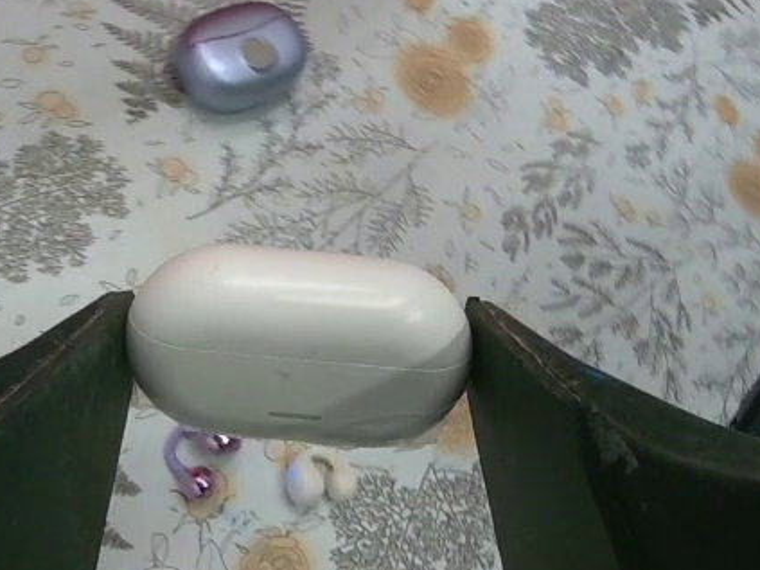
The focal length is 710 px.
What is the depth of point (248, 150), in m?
0.329
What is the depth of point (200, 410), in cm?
13.1
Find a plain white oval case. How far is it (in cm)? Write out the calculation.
Location: (299, 340)
Endpoints: (126, 331), (468, 361)
Size in the image = sqrt((468 - 126)^2 + (361 - 331)^2) = 343 px
Real size ≈ 6.3 cm
Depth = focal length * real size / size in the image = 710 * 6.3 / 343 = 13.0 cm
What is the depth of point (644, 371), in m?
0.354
